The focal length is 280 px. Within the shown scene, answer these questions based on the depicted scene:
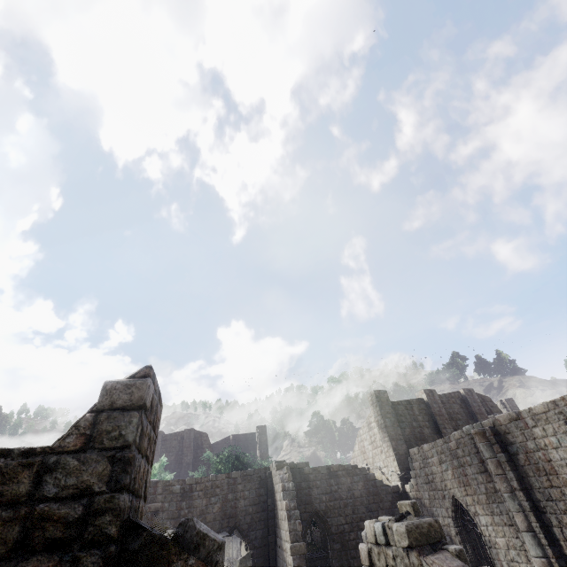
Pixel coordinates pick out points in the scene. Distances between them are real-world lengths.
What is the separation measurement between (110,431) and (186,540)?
134 centimetres

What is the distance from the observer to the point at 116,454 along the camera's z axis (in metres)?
2.78

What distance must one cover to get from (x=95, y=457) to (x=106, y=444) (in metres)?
0.13

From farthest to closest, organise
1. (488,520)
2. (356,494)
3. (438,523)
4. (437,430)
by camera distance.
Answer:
(437,430)
(356,494)
(488,520)
(438,523)

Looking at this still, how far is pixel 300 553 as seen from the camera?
1344cm

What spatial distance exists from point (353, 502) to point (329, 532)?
2.39 meters

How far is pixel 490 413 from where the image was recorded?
26.3 meters

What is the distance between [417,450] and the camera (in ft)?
62.5

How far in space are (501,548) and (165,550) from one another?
18.6 meters

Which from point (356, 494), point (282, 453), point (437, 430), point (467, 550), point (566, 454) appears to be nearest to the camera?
point (566, 454)

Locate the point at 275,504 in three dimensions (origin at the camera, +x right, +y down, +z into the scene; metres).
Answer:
(-0.53, 13.95, 17.89)

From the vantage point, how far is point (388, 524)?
6137 millimetres

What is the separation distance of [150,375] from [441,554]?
603 cm

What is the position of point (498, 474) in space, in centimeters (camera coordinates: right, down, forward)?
(993, 883, 1311)

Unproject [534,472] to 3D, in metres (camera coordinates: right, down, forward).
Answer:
(10.76, 8.11, 12.15)

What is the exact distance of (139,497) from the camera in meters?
3.15

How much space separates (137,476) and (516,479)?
16.6 meters

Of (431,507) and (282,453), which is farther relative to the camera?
(282,453)

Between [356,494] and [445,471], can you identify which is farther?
[356,494]

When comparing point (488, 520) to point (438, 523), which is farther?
point (488, 520)

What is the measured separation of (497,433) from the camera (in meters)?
13.7

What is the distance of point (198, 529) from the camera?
9.57ft

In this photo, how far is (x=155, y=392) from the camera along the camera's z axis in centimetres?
366
